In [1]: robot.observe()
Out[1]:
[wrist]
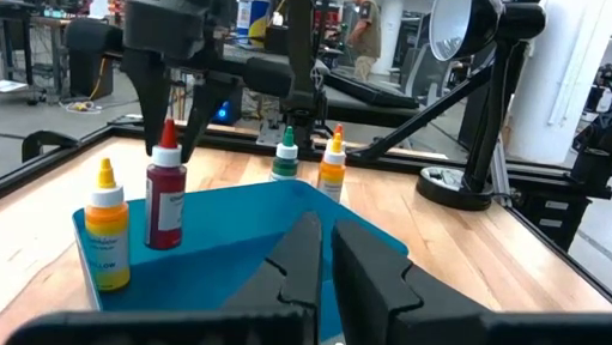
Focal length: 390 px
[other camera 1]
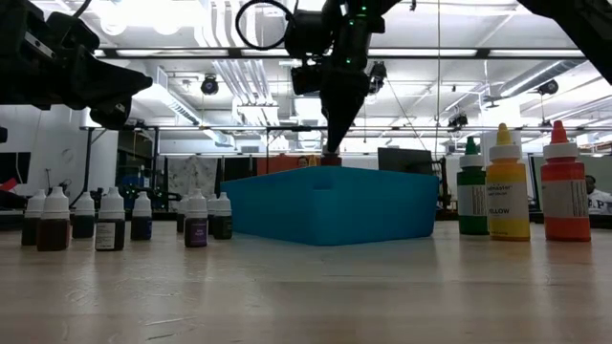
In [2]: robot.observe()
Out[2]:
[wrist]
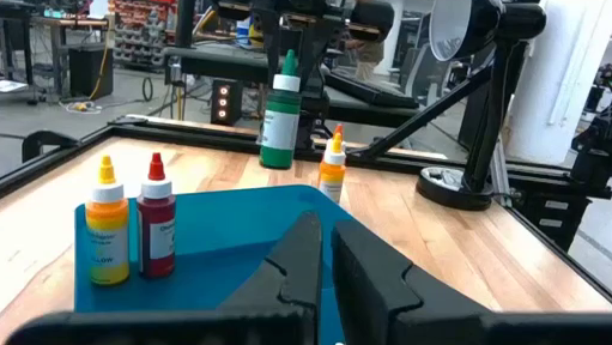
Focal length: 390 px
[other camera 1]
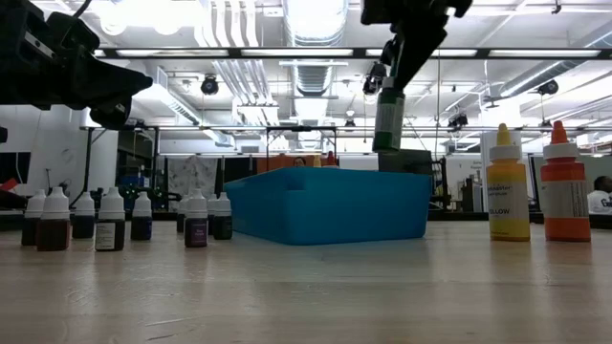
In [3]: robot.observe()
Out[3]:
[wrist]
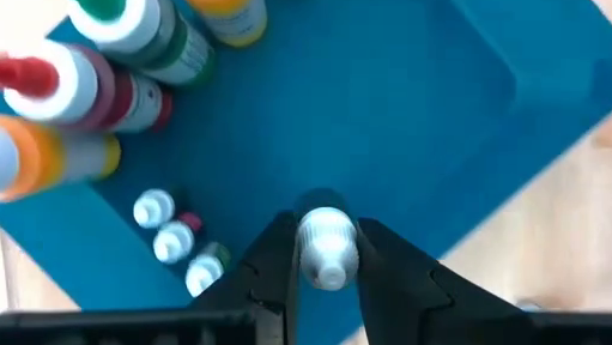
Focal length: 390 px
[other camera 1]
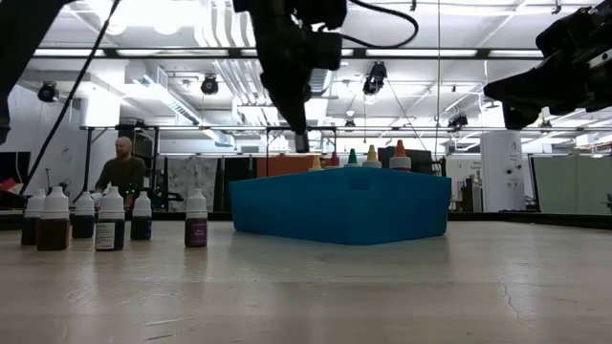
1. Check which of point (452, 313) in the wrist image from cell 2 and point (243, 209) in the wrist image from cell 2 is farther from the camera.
Point (243, 209) in the wrist image from cell 2
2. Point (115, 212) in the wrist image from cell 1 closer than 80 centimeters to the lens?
Yep
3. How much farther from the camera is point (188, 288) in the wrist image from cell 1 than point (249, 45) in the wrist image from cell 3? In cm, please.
16.3 centimeters
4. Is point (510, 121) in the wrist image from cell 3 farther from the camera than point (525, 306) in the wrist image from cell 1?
Nope
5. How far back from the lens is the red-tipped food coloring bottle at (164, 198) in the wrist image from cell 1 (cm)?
Around 35.5 centimeters
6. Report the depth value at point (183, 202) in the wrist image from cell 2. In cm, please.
Around 41.5 centimeters
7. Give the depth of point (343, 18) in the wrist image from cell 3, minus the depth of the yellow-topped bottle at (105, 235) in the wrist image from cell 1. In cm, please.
-12.3 centimeters
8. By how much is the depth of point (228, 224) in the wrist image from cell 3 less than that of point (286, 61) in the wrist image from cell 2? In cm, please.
13.6 centimeters
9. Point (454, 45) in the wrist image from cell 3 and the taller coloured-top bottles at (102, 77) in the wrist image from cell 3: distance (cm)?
Around 18.6 centimeters
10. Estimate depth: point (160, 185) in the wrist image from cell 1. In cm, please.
Around 34.9 centimeters
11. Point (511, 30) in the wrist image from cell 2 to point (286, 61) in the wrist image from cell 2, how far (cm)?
Around 43.7 centimeters
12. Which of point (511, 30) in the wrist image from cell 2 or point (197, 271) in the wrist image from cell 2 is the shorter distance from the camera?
Point (197, 271) in the wrist image from cell 2
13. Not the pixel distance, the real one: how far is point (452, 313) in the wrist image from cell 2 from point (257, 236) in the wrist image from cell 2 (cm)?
Around 43.0 centimeters
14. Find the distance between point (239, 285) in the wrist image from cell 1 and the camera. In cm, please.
Around 39.9 centimeters
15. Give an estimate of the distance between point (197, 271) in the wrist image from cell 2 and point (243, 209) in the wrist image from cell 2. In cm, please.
Around 8.8 centimeters
